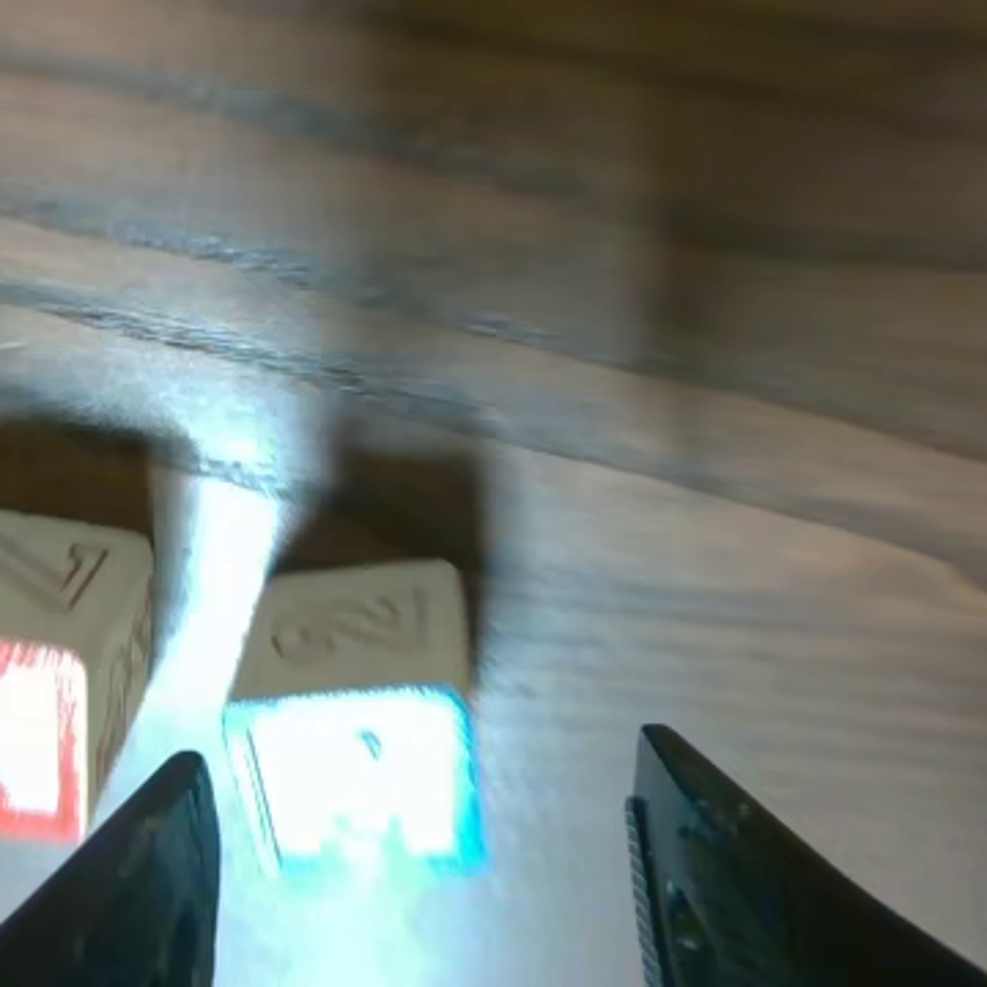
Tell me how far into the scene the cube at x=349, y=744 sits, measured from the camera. 10.7 cm from the camera.
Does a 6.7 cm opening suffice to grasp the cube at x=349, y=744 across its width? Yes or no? yes
